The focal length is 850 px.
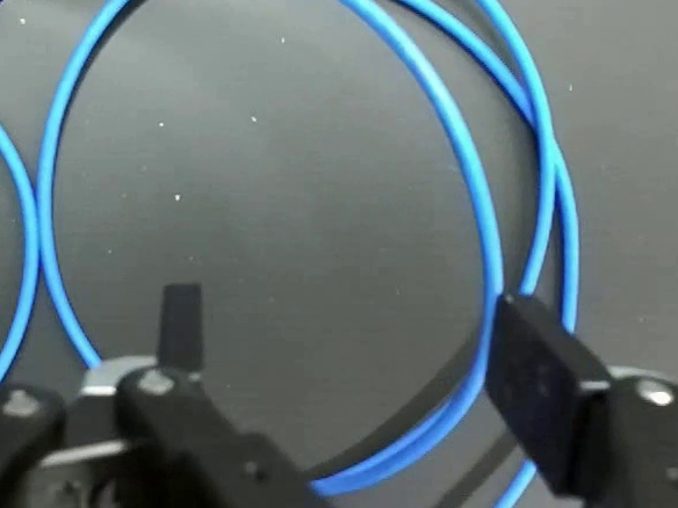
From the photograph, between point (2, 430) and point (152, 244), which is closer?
point (2, 430)

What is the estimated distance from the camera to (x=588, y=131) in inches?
15.43

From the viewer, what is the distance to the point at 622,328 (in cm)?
40.8

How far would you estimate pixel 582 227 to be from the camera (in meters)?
0.397

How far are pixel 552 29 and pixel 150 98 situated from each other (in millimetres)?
174

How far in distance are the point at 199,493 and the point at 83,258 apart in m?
0.270

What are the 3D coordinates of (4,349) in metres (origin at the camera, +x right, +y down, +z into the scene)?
(-0.139, 0.040, 0.337)

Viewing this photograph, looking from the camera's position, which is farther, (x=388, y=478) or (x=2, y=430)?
(x=388, y=478)

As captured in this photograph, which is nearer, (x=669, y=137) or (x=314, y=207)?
(x=314, y=207)

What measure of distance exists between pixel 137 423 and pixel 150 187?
0.247m

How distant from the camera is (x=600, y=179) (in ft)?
1.299

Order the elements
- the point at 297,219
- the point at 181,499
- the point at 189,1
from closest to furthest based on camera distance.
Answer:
1. the point at 181,499
2. the point at 189,1
3. the point at 297,219

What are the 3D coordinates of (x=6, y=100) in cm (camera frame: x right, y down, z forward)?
(-13.5, -6.3, 33.0)

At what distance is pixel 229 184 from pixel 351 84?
66 mm

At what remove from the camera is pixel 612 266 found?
1.322 ft

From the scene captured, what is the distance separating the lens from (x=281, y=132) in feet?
1.177

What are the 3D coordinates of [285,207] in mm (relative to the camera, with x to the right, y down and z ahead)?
(-24, -20, 364)

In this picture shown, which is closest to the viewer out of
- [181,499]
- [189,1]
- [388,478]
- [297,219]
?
[181,499]

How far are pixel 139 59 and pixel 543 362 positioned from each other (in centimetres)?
24.3

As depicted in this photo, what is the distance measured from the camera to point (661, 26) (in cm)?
39.3

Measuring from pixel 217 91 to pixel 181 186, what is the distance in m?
0.042

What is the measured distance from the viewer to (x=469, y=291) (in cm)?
38.9

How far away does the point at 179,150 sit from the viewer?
35.0 centimetres
